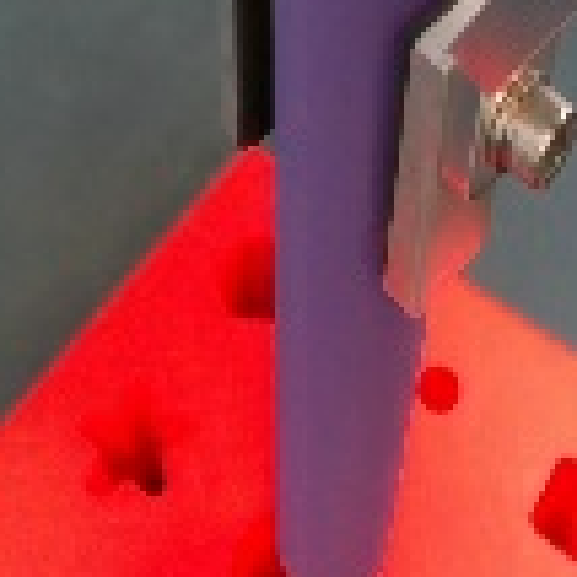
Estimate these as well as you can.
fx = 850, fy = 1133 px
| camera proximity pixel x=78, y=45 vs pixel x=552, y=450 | Pixel x=552, y=450 |
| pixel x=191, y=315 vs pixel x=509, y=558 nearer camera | Pixel x=509, y=558 |
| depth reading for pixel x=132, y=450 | 309 millimeters |
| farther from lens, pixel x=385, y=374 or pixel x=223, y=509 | Pixel x=223, y=509 |
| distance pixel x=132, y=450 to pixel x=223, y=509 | 50 millimeters |
